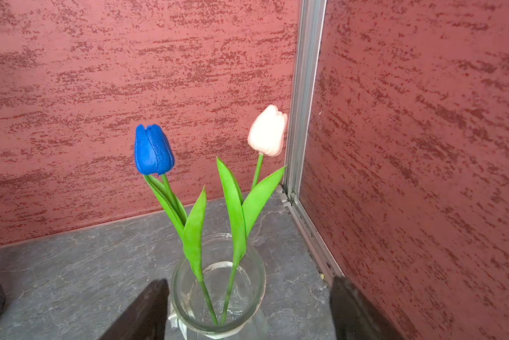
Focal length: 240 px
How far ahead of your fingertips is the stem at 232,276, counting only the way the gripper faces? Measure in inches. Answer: about 4.5 inches
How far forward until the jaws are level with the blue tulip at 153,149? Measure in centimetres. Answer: about 12.6 centimetres
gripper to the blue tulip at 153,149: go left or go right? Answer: left
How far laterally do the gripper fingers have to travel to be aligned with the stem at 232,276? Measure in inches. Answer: left by 0.6 inches
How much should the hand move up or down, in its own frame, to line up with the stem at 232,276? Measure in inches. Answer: down by 5.3 inches
